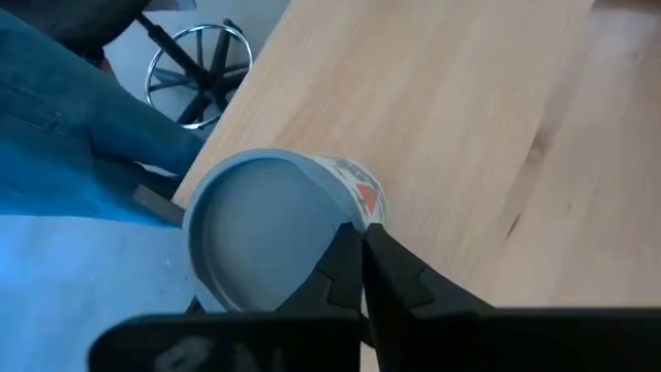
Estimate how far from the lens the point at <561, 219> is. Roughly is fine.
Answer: 12in
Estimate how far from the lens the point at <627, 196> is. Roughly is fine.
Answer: 12in
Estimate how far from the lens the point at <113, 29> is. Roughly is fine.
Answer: 30in
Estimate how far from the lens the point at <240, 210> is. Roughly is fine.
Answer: 5in
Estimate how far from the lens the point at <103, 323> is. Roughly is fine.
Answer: 52in
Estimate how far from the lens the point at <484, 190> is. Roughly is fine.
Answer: 7in
